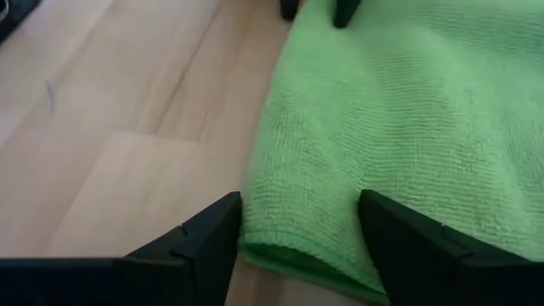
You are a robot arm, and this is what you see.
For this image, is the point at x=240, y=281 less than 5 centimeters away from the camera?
No

